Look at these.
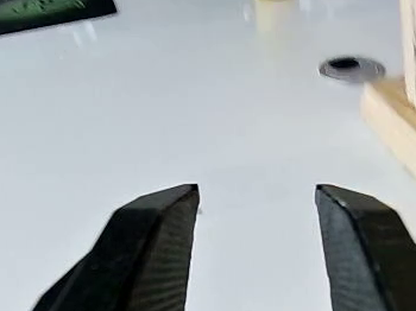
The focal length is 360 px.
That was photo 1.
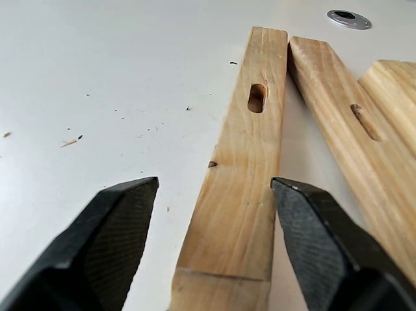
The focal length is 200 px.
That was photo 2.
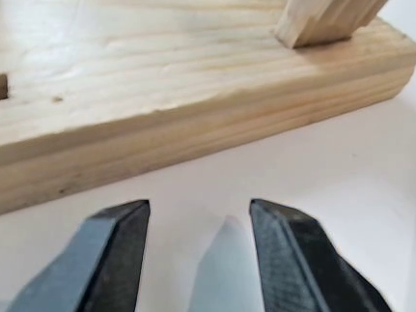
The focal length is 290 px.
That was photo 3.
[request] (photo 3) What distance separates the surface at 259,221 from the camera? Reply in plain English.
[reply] Roughly 3.7 inches.
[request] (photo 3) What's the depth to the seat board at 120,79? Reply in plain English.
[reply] I'd estimate 4.2 inches.
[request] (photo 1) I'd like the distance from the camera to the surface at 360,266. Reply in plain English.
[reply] The depth is 2.4 inches.
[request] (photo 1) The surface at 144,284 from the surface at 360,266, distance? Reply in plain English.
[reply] The distance is about 1.5 inches.
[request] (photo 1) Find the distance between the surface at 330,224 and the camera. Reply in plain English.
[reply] That's 3.2 inches.
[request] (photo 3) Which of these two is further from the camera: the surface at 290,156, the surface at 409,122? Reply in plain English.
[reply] It would be the surface at 409,122.
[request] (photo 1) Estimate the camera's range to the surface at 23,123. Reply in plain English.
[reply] 13.1 inches or so.
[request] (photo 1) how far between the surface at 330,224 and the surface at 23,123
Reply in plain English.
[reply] roughly 12.5 inches
